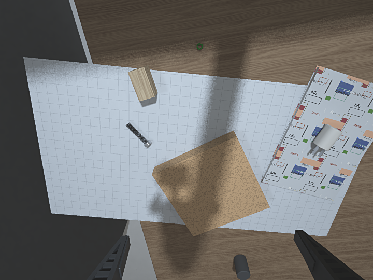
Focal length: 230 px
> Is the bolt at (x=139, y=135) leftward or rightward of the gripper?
My answer: left.
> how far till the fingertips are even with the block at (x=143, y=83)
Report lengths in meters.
Approx. 0.283 m.
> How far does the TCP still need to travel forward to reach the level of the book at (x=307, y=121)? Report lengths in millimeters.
The book at (x=307, y=121): 299 mm.
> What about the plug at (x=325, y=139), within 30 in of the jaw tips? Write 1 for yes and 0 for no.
1
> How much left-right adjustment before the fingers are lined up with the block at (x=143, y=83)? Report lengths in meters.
Roughly 0.075 m to the left.
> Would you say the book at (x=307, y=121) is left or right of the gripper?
Right, no doubt.
